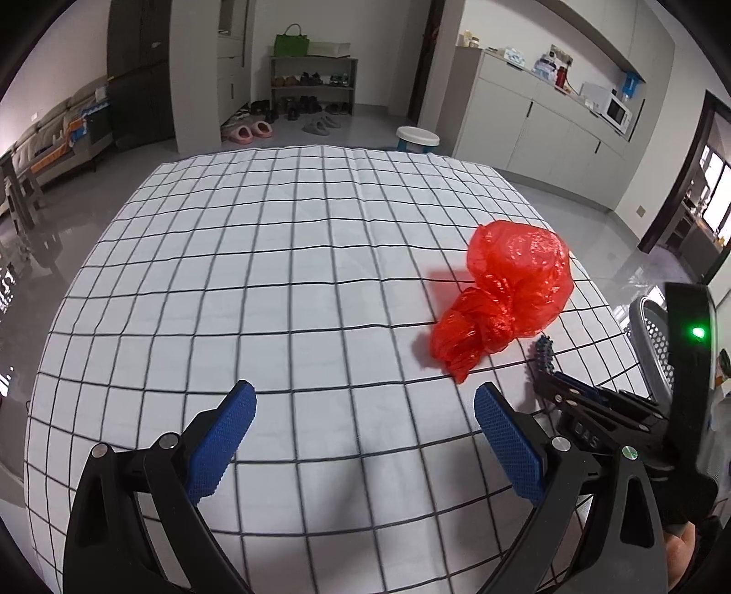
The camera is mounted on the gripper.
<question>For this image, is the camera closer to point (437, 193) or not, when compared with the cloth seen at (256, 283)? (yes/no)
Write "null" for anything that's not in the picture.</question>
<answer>no</answer>
